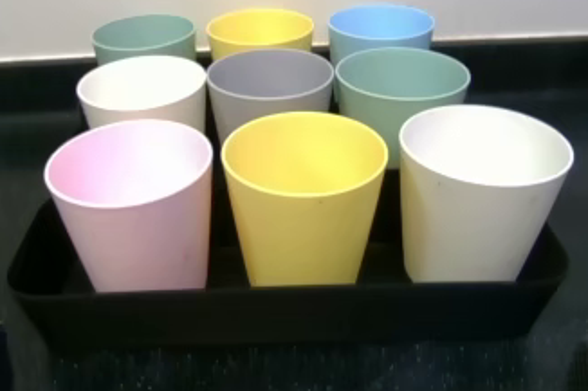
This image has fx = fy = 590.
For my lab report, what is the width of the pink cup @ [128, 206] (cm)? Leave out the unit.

6.5

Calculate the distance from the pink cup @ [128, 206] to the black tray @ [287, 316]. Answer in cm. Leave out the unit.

9.0

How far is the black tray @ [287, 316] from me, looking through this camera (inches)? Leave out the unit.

10.6

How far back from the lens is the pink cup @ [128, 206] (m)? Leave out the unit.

0.238

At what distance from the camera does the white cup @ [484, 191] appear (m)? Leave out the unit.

0.238

